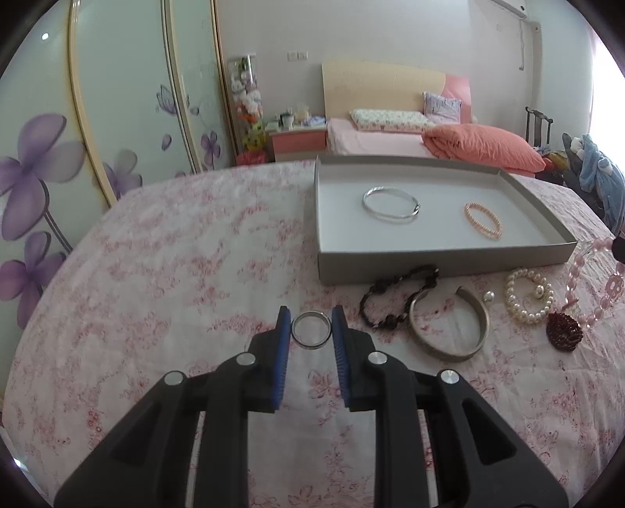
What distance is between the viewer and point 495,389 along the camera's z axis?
0.107m

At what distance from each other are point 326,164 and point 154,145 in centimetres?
112.3

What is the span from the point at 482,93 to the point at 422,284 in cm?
283.1

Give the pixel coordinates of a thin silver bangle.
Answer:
(390,205)

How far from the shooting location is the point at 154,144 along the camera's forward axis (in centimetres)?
93.9

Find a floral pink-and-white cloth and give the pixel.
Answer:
(164,250)

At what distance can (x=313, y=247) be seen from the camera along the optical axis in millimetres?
228

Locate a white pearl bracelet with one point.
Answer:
(528, 296)

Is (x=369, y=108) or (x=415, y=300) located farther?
(x=369, y=108)

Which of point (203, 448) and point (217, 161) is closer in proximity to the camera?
point (203, 448)

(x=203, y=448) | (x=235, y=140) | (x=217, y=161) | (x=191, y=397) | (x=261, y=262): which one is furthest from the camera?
(x=235, y=140)

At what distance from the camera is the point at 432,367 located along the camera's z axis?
5.14 inches

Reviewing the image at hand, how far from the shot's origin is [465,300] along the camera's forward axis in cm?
16.5

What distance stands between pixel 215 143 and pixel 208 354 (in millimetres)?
1898

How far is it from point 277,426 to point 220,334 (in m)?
0.080

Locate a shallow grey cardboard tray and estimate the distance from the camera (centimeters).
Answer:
(445, 261), 16.8 centimeters

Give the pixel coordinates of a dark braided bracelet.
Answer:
(394, 293)

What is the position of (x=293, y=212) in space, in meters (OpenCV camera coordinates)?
(-0.021, -0.050, 0.277)

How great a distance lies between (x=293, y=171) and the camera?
37.1 centimetres

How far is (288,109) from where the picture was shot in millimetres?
1897

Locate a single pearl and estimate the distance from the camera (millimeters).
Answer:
(488, 297), 154 millimeters

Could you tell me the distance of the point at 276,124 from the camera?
1.823 meters

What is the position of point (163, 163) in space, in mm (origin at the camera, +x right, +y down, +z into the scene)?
(-793, -487, 1041)
